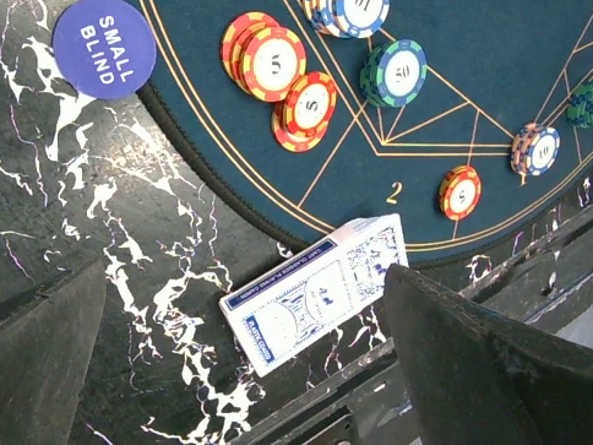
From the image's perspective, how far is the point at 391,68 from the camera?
0.973 feet

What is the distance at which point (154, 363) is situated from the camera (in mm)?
309

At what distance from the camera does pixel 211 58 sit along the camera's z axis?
0.25 m

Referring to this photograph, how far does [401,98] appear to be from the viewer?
1.013 ft

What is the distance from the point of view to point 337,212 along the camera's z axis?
1.120 ft

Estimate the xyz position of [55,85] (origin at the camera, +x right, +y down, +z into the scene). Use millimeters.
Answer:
(-117, -67, 222)

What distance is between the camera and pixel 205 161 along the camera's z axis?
0.901ft

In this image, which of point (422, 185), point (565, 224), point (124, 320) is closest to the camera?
point (124, 320)

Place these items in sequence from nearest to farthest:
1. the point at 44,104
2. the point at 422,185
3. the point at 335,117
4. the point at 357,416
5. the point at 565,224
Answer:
1. the point at 44,104
2. the point at 335,117
3. the point at 422,185
4. the point at 357,416
5. the point at 565,224

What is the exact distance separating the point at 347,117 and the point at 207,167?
0.10 m

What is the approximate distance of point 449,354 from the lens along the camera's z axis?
0.10 meters

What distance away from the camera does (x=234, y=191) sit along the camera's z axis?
0.958 feet

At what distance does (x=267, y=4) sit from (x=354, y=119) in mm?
96

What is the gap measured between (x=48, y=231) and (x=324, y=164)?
0.17 meters

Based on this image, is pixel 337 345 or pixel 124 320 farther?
pixel 337 345

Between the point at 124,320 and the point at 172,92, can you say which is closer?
the point at 172,92

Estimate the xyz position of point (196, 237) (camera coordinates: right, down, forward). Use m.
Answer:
(-0.062, 0.009, 0.293)

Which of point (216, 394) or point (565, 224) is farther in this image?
point (565, 224)

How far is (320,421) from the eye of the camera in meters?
0.42

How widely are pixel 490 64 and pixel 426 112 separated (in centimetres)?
6.7

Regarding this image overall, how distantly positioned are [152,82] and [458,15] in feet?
0.72

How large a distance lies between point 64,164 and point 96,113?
0.03 m

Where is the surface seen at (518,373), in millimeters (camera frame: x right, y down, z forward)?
(35, 24, 79)
